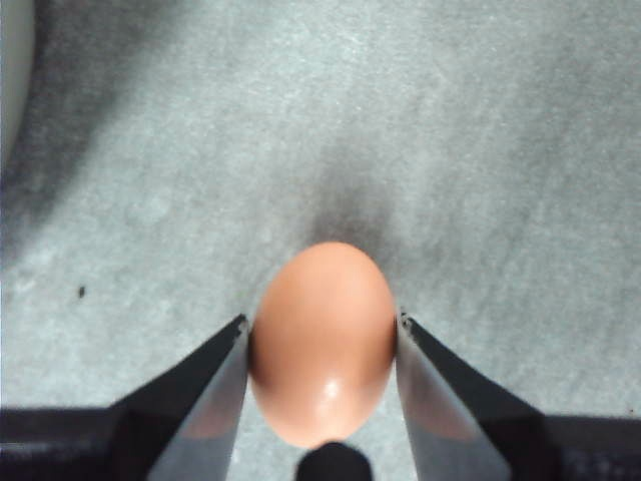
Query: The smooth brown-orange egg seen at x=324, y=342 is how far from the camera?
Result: About 11.1cm.
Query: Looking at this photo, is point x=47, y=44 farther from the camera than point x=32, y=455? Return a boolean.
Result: True
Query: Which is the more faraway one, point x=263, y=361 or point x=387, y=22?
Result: Point x=387, y=22.
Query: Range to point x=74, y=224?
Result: About 16.2cm.
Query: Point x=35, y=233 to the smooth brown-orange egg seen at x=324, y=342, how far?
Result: About 12.0cm.
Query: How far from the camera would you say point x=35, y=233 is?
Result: About 16.3cm.
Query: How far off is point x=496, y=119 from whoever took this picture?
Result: About 15.3cm.
